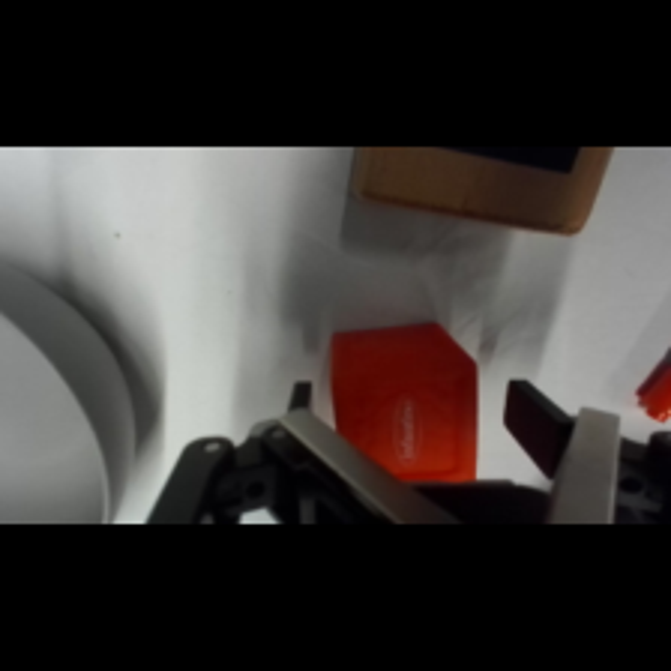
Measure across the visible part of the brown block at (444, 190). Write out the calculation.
Physical span ≈ 8.9 cm
Endpoints: (354, 190), (597, 190)
Apparent span = 597 - 354 = 243 px
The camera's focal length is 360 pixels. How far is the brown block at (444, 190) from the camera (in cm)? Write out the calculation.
Depth = focal length × physical span / apparent span = 360 × 8.9 / 243 = 13.2 cm
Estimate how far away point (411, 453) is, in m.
0.148
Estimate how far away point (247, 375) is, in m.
0.191
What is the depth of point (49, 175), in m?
0.162
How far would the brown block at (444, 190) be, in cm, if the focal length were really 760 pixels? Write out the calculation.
Depth = focal length × physical span / apparent span = 760 × 8.9 / 243 = 27.8 cm
